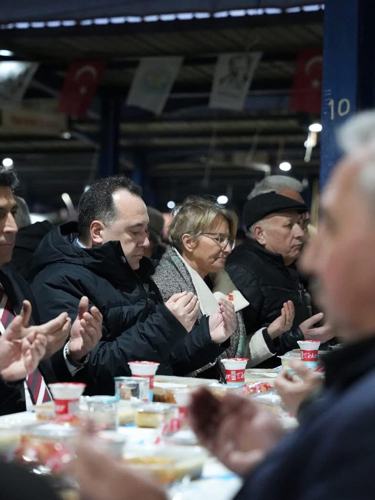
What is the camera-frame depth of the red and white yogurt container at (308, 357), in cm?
427.7
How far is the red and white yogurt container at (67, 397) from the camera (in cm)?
242.6
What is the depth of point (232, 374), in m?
3.631
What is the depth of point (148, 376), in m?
2.980
